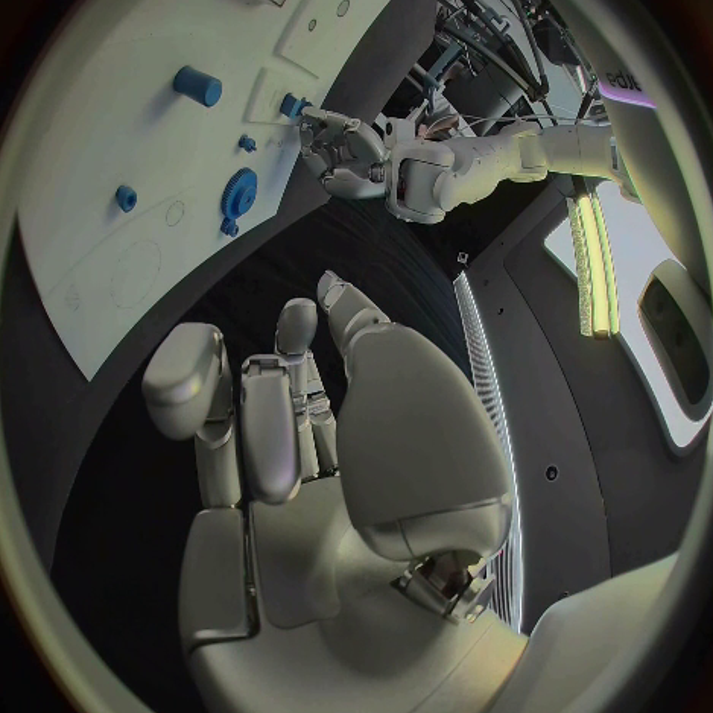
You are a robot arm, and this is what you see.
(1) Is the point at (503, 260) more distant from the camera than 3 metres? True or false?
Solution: false
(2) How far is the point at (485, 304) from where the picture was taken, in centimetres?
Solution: 209.5 centimetres
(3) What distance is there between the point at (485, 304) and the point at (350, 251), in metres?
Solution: 1.709 metres
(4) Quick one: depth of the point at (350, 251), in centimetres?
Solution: 137.8 centimetres
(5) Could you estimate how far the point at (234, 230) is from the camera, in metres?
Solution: 0.243 metres
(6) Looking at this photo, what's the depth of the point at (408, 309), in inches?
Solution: 62.3 inches
